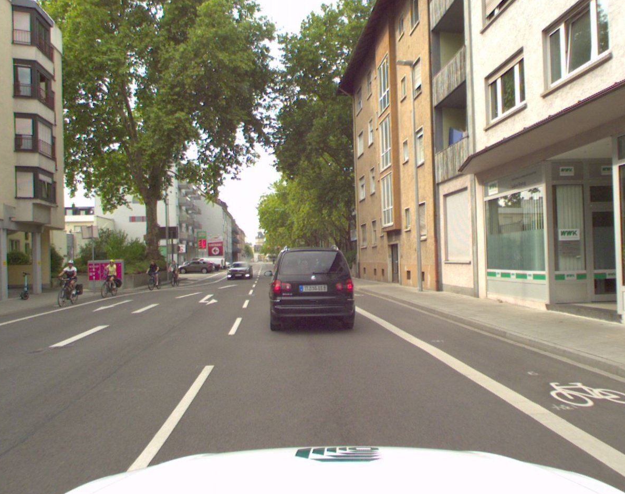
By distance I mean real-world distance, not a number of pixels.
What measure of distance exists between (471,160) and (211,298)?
11221 mm

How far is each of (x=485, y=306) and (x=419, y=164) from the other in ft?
29.6

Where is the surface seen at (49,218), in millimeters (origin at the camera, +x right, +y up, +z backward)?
(-13993, 1471, -27833)

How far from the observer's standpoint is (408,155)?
21.9 m

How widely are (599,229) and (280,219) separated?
68214 millimetres

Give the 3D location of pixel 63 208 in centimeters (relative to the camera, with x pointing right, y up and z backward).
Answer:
(-1509, 227, -3170)

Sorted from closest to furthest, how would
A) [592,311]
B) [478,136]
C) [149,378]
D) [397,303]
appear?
[149,378] → [592,311] → [478,136] → [397,303]

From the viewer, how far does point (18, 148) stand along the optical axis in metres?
26.7

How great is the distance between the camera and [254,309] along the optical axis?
1507 centimetres

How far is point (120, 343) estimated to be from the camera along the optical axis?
31.6 feet

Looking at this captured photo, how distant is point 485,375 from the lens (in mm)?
6154

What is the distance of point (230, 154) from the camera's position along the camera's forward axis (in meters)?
49.8

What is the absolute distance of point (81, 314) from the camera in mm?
16298

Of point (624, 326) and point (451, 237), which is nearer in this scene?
point (624, 326)

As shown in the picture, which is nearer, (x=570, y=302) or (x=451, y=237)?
(x=570, y=302)

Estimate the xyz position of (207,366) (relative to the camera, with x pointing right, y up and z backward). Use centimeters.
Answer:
(-144, -164, -712)

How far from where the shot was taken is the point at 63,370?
7.36 metres

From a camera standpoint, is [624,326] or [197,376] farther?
[624,326]

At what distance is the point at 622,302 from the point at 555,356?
2689 millimetres

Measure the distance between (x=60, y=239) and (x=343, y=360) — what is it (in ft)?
195

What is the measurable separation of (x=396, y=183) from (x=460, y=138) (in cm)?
597

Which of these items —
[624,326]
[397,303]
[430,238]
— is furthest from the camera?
[430,238]

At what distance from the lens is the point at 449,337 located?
9.20 m
